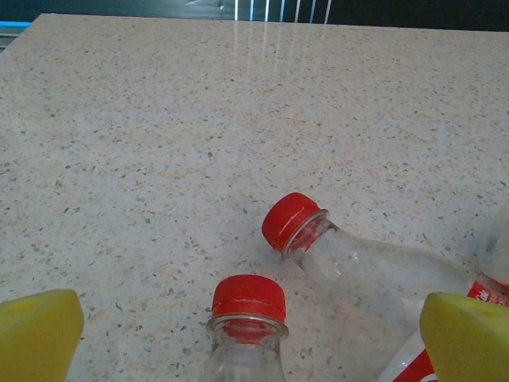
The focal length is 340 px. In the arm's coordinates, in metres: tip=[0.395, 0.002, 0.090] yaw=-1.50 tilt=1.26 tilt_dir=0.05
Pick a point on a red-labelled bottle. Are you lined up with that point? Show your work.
Red-labelled bottle: pixel (243, 366)
Going straight down, the gripper lands at: (241, 369)
Error right in the image ≈ 0.001 m
Error up in the image ≈ 0.001 m
Image right, in the arm's axes = (cos(yaw), sin(yaw)) = (cos(-1.50), sin(-1.50)) = (0.071, -0.997)
Image up, in the arm's axes = (-sin(yaw), cos(yaw)) = (0.997, 0.071)
Move = error right × image right + error up × image up = 0.001 × (0.071, -0.997) + 0.001 × (0.997, 0.071) = (0.001, -0.001) m
New position = tip + move = (0.395, 0.002) + (0.001, -0.001) = (0.396, 0.001) m
Length of the move = √(0.001² + (-0.001)²) = 0.001 m
Lined up (within 0.02 m)? 0.001 < 0.02, so yes
